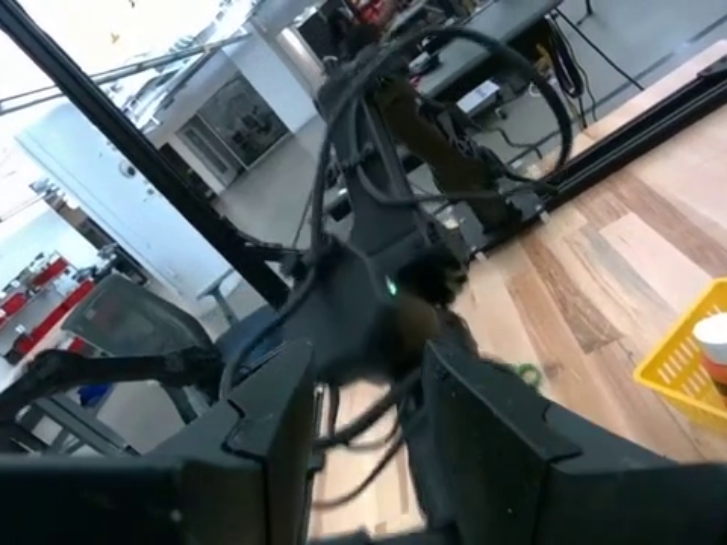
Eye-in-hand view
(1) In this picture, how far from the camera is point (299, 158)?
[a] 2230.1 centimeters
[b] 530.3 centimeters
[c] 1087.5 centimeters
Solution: b
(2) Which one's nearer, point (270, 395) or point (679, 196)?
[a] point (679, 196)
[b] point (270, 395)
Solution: b
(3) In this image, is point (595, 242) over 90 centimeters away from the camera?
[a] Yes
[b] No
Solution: b
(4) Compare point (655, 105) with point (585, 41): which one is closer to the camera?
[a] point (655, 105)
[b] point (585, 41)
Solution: a
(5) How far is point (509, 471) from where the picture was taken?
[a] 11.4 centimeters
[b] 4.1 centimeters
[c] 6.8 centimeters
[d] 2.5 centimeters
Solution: c
